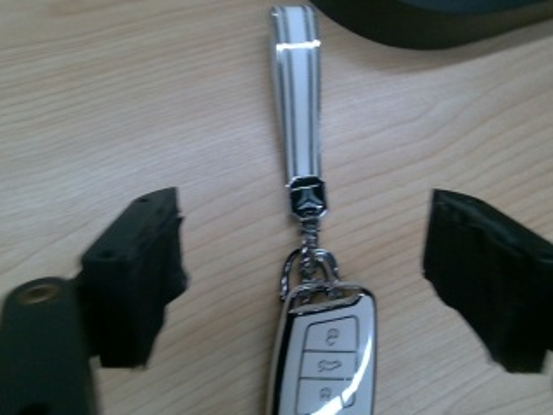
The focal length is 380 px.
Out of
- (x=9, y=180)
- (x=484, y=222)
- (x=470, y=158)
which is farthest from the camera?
(x=470, y=158)

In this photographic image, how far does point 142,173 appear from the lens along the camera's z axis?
0.157m

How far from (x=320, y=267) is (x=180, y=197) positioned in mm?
66

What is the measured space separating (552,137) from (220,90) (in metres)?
0.165

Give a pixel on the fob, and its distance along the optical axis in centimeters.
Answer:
(324,351), 14.3 centimeters

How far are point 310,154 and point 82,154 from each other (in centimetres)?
9.6

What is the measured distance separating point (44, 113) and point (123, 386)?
0.383 feet

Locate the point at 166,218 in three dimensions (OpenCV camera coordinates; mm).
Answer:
(-25, 3, 86)

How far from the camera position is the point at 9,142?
151 mm

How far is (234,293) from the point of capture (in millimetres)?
157

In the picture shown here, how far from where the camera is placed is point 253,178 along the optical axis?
0.164 metres

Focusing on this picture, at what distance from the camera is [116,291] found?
0.068m

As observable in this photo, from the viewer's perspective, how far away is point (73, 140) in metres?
0.155

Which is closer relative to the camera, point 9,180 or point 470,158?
point 9,180

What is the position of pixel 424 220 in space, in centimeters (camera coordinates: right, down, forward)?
(6.8, 0.6, 17.4)

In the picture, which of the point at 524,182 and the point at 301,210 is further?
the point at 524,182

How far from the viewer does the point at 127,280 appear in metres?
0.067

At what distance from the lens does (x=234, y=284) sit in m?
0.157
